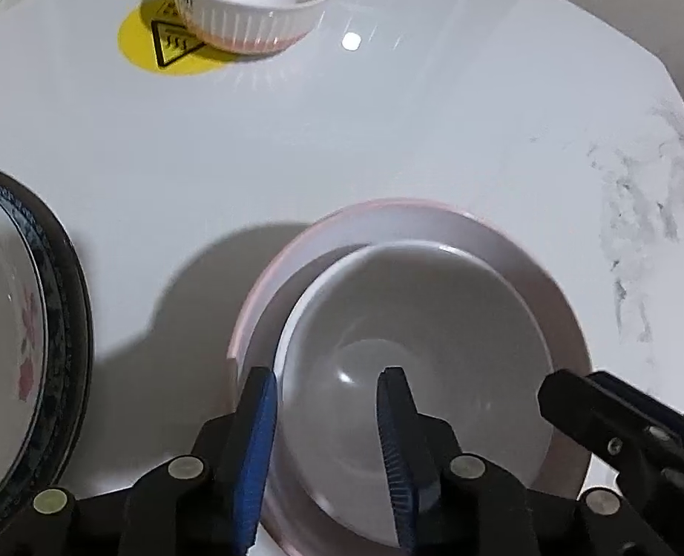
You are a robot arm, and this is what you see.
What's the camera's distance to point (642, 492)? (Unit: m)
0.082
Which of these two is further from the camera: point (60, 280), point (217, 208)?
point (217, 208)
is point (272, 272) closer than 0.12m to the camera
True or false?
false
Tell me how far into the scene point (271, 324) sits, measured from the camera. (Unit: m)
0.153
